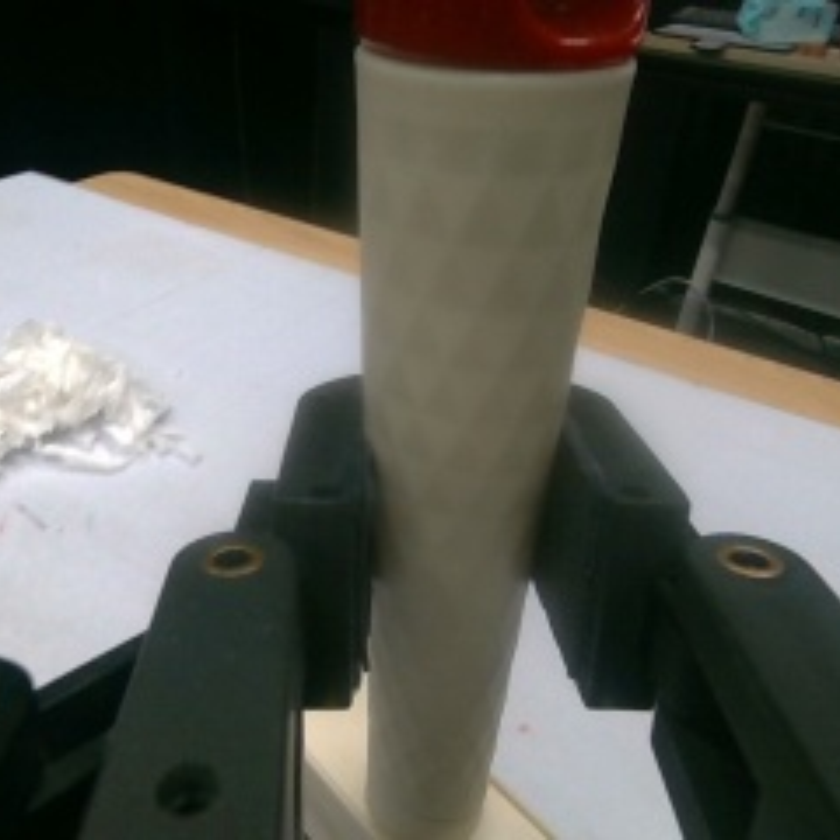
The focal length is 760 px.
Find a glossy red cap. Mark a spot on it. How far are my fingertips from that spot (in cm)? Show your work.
Where the fingertips would meet: pixel (447, 463), depth ≈ 11.2 cm
Glossy red cap: pixel (509, 43), depth ≈ 5.7 cm
Ahead = object depth − fingertip depth = 5.7 − 11.2 = -5.5 cm
Right of the fingertips ≈ 0.0 cm
Down from the fingertips ≈ -3.5 cm
Total distance = √(ahead² + right² + down²) = √((-5.5)² + 0.0² + (-3.5)²) = 6.5 cm
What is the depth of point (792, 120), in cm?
143.7
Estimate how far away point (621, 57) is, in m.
0.061
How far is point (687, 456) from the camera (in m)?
0.382
